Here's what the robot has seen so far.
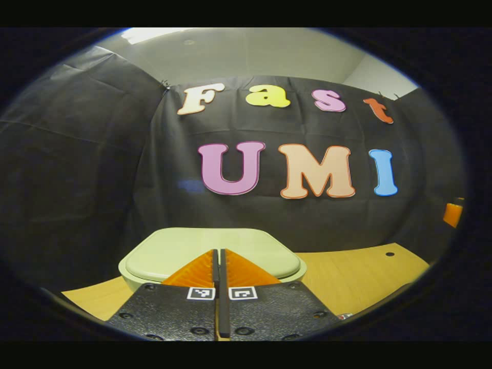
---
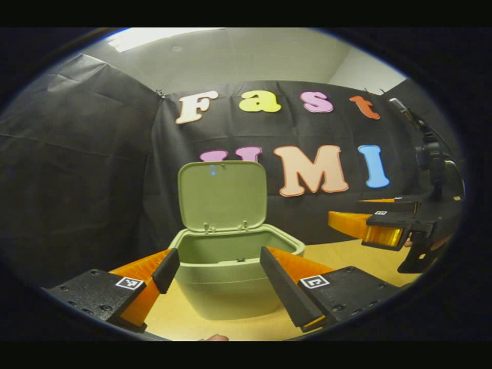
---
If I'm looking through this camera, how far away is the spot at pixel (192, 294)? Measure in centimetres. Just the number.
19.5
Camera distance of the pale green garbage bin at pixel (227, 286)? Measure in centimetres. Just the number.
19.6
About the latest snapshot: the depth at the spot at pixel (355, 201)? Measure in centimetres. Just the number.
67.6
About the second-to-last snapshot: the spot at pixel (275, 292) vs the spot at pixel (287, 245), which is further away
spot at pixel (287, 245)
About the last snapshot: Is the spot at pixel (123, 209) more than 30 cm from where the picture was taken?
Yes.
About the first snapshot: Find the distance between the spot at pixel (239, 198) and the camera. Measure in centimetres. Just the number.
73.2
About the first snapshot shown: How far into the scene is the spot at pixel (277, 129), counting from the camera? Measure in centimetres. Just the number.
69.6
